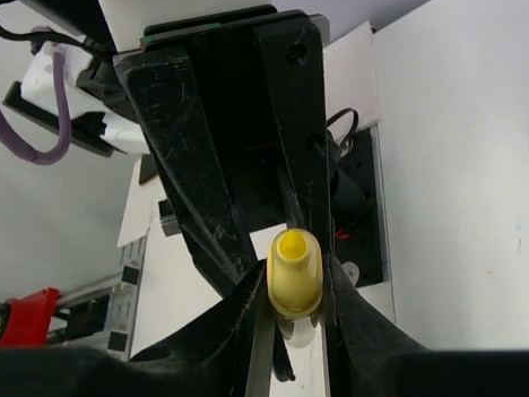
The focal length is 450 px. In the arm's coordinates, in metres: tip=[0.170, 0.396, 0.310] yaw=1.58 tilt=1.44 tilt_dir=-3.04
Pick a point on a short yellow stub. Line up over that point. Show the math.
Short yellow stub: at (294, 247)
Where the gripper would land: (526, 381)
Error right in the image ≈ 0.019 m, after correcting for the viewing angle (in raw pixels, the point is left of the landing spot)
Error up in the image ≈ -0.008 m, after correcting for the viewing angle (in raw pixels, the point is above the landing spot)
Image right, in the arm's axes = (cos(yaw), sin(yaw)) = (cos(1.58), sin(1.58)) = (-0.009, 1.000)
Image up, in the arm's axes = (-sin(yaw), cos(yaw)) = (-1.000, -0.009)
Move = error right * image right + error up * image up = 0.019 * (-0.009, 1.000) + (-0.008) * (-1.000, -0.009) = (0.008, 0.019) m
Goal = tip + move = (0.170, 0.396) + (0.008, 0.019) = (0.178, 0.415) m
Length of the move = sqrt(0.008^2 + 0.019^2) = 0.021 m
Lined up before the move (within 0.02 m)? 0.021 >= 0.02, so no
